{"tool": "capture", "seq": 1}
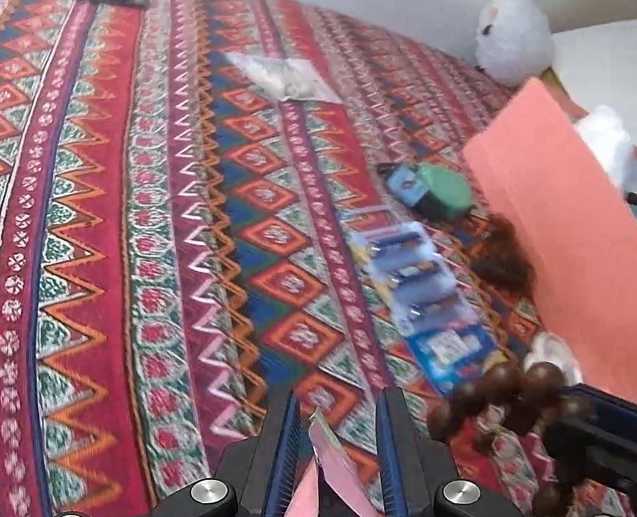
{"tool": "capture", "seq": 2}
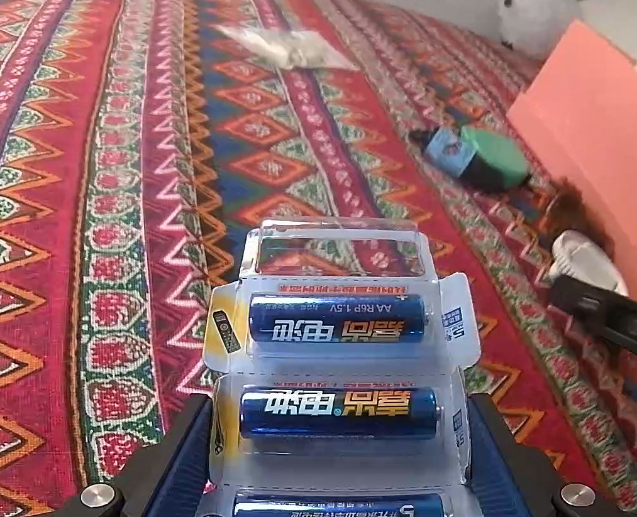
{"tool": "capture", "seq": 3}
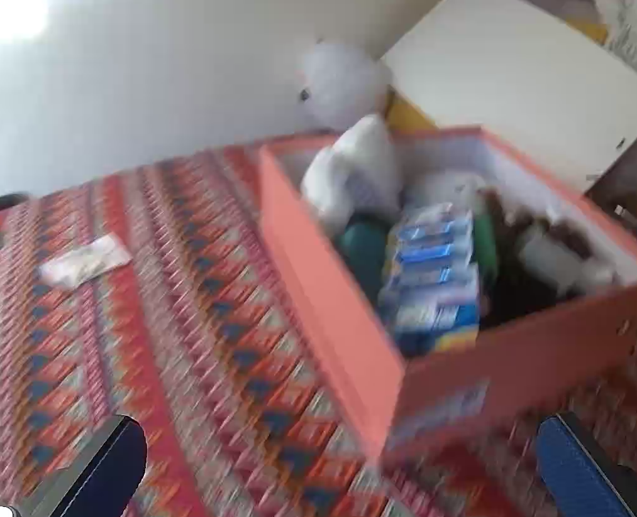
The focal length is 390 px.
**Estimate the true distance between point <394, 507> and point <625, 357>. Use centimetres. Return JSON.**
{"result_cm": 36.5}

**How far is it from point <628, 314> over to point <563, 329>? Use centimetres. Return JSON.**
{"result_cm": 11.8}

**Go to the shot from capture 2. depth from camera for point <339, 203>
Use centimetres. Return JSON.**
{"result_cm": 24.8}

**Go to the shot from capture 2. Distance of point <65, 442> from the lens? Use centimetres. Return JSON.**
{"result_cm": 11.0}

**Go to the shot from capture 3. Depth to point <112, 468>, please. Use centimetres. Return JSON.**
{"result_cm": 7.5}

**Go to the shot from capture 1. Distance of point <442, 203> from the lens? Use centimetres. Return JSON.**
{"result_cm": 36.5}

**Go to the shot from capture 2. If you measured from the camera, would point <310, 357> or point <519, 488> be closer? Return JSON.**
{"result": "point <519, 488>"}

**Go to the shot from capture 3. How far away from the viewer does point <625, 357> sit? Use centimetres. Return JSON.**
{"result_cm": 38.6}

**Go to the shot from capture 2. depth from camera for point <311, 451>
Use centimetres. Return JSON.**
{"result_cm": 10.2}

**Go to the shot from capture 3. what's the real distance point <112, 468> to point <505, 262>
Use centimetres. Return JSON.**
{"result_cm": 39.3}

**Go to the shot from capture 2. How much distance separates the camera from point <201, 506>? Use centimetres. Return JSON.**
{"result_cm": 9.3}

